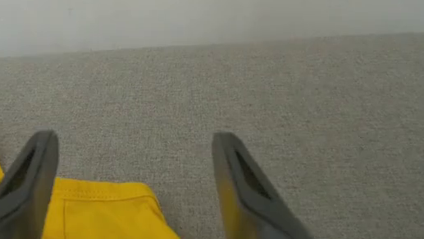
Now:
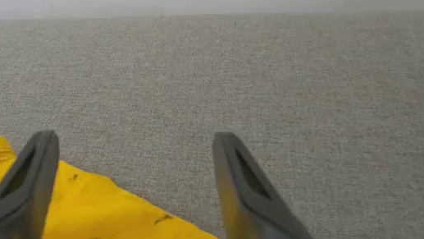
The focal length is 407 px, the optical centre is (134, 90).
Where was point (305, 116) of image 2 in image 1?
[198, 132]
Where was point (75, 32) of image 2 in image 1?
[1, 70]
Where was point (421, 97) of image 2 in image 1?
[296, 110]
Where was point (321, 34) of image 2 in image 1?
[219, 62]
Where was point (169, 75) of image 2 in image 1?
[84, 104]
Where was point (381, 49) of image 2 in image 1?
[268, 72]
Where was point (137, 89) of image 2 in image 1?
[53, 118]
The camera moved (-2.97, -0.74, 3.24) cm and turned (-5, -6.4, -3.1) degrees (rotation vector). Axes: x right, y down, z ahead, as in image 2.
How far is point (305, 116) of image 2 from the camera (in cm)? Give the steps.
In image 1: (198, 132)
Lens distortion: small
Corrected for the turn = (198, 132) rotated by (5, 6.4, 3.1) degrees = (244, 102)
Disparity in x = 244 - 305 = -61 px
Pixels from centre = 244 - 134 = 110 px
Depth = (focal length · move right - pixels from centre · move ahead) / disparity = (407 · (-2.97) - 110 · 3.24) / (-61) = (-1208.79 - 356.4) / (-61) = -1565.19 / (-61) = 25.7 cm
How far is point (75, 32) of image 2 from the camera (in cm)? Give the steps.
In image 1: (1, 70)
Lens distortion: small
Corrected for the turn = (1, 70) rotated by (5, 6.4, 3.1) degrees = (51, 29)
Disparity in x = 51 - 75 = -24 px
Pixels from centre = 51 - 134 = -83 px
Depth = (focal length · move right - pixels from centre · move ahead) / disparity = (407 · (-2.97) - (-83) · 3.24) / (-24) = (-1208.79 - (-268.92)) / (-24) = -939.87 / (-24) = 39.2 cm
